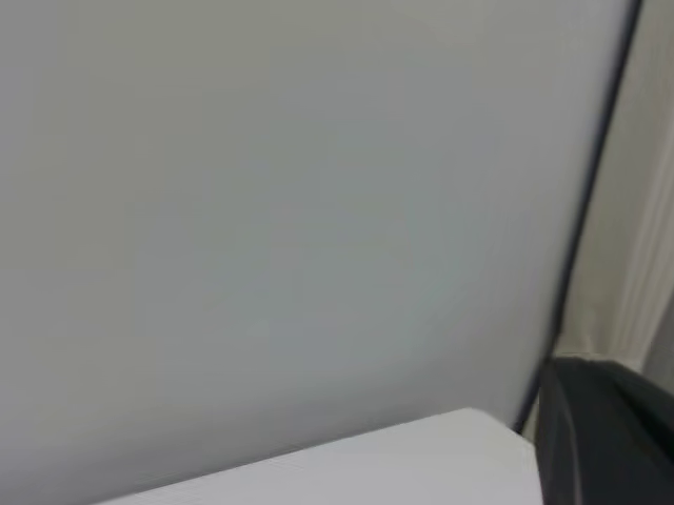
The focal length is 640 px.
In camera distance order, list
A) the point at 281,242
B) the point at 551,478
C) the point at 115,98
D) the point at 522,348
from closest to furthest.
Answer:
1. the point at 551,478
2. the point at 115,98
3. the point at 281,242
4. the point at 522,348

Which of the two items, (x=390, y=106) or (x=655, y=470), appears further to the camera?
(x=390, y=106)

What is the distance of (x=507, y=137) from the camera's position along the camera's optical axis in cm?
91.0

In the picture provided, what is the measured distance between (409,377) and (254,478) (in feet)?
0.99

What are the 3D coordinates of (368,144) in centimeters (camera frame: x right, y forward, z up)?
(2.9, 77.9, 14.0)

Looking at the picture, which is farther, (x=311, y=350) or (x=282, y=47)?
(x=311, y=350)

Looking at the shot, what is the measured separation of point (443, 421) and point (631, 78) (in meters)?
0.63

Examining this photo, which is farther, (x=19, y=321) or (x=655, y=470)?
(x=19, y=321)

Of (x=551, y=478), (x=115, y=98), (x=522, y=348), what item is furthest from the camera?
(x=522, y=348)

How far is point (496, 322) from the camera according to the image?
109.7cm

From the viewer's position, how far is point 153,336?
723 millimetres

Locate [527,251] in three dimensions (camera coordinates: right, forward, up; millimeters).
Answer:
(300, 1059, 13)

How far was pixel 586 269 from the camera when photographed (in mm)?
1196

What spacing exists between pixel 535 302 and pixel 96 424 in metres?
0.75

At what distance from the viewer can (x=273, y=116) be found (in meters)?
0.69

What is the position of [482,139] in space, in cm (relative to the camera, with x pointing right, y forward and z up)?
(18.9, 88.3, 16.5)

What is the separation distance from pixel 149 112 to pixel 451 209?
0.45 meters

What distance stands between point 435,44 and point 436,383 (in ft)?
1.80

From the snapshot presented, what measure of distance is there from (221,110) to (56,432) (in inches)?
15.72

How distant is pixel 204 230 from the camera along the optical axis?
69.9 centimetres

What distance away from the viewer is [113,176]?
0.62 m

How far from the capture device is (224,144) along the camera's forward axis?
672 mm

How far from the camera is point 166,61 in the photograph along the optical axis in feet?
1.98
